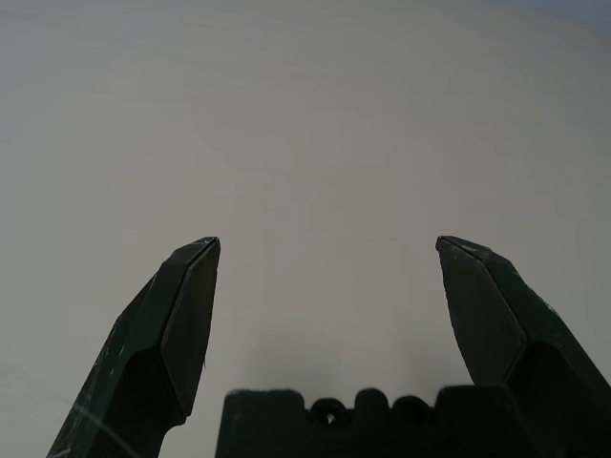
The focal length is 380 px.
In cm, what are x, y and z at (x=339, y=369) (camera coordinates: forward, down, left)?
(18.5, 7.0, -1.9)

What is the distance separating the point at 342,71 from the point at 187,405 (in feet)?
1.406

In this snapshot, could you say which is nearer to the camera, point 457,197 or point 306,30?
point 457,197

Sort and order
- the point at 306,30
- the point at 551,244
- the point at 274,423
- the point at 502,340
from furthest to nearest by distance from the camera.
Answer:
the point at 306,30 → the point at 551,244 → the point at 502,340 → the point at 274,423

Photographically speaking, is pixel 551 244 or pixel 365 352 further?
pixel 551 244

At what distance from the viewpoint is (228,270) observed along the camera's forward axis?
0.223m

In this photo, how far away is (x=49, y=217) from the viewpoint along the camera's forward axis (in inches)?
9.45

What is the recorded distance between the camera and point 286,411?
2.34 inches

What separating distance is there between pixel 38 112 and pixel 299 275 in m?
0.278

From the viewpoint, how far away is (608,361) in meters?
0.200

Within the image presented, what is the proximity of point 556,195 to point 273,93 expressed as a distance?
27.5 cm

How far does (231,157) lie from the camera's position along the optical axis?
0.300m

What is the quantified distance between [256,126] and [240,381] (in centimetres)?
22.9

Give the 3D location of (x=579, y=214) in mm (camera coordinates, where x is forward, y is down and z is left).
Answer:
(288, -11, -216)

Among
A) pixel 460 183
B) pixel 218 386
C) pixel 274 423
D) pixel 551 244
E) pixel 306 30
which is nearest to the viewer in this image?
pixel 274 423

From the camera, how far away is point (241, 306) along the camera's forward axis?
206 millimetres

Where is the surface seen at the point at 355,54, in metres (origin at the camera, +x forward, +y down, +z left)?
(0.482, -0.224, -0.071)

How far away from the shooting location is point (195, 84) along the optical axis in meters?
0.385

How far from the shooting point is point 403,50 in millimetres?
512

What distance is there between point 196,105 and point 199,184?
0.120 metres

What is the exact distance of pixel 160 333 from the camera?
0.254 feet

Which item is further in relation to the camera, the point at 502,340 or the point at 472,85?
the point at 472,85

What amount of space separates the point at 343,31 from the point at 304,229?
0.412 metres
